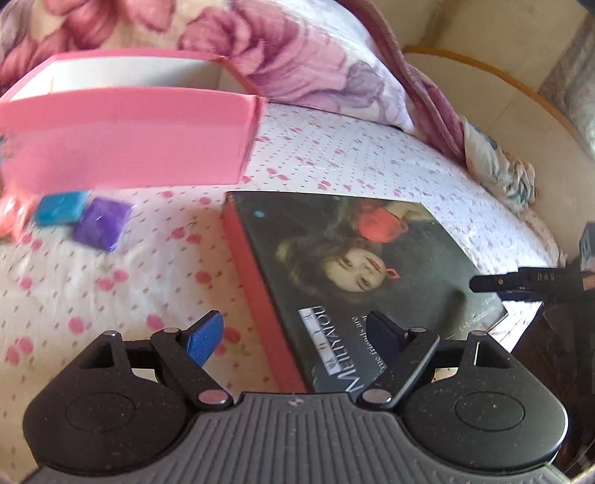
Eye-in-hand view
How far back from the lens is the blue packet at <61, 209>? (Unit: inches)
The camera is 7.0in from the blue packet at <61, 209>.
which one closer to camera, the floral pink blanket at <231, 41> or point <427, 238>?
Looks like point <427, 238>.
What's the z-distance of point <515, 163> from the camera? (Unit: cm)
I'd say 73.6cm.
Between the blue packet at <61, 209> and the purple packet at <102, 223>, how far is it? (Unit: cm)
Looks like 4.6cm.
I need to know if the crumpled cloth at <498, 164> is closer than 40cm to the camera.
Nope
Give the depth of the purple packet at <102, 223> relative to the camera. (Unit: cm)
It's about 19.4cm away.
